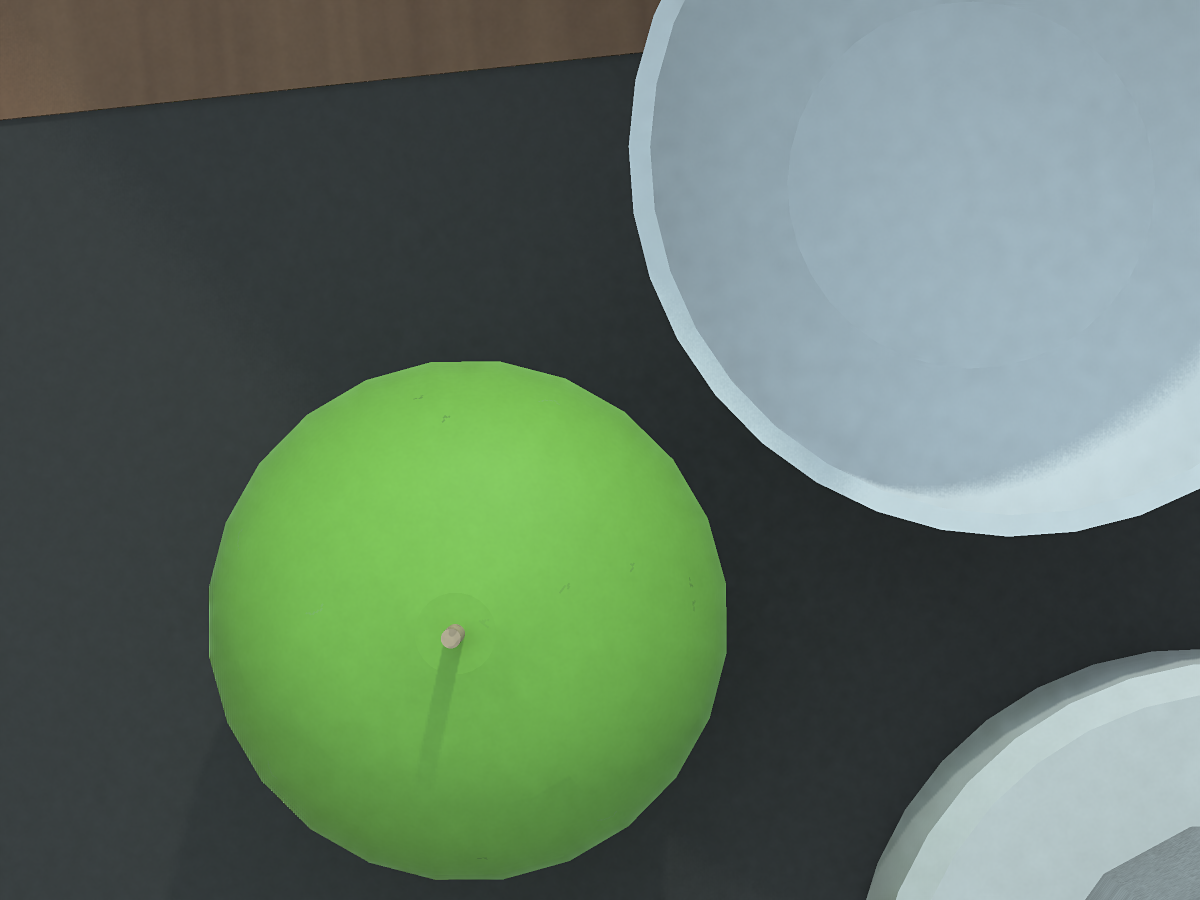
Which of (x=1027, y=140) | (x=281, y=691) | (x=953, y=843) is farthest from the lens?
(x=1027, y=140)

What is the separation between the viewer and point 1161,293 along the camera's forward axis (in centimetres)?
38.4

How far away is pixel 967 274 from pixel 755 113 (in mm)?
42

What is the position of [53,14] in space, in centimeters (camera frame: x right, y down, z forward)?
(-8.6, -6.9, 39.4)

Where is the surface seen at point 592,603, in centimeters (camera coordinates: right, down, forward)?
(-0.1, 2.0, 32.9)

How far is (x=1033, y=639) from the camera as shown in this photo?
15.49 inches

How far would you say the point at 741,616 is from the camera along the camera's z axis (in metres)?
0.394

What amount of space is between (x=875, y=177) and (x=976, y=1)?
3.2 centimetres

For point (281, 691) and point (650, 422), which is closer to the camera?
point (281, 691)

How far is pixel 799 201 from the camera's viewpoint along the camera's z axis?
15.30 inches

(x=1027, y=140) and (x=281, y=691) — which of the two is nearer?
(x=281, y=691)

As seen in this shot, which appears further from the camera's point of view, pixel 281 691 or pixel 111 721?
pixel 111 721

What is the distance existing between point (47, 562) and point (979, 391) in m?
0.148

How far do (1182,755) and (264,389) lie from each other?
0.495 feet

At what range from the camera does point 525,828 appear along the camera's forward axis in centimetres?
33.6

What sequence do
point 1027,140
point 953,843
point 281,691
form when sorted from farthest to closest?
point 1027,140 > point 953,843 > point 281,691

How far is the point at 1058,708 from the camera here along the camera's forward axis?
0.364 meters

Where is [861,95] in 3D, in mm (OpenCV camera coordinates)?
(41, -55, 389)

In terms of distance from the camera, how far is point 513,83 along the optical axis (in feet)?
1.294

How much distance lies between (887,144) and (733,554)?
0.069m

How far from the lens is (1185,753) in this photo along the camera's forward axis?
0.358 meters

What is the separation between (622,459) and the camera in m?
0.341

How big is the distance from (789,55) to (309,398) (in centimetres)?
9.2
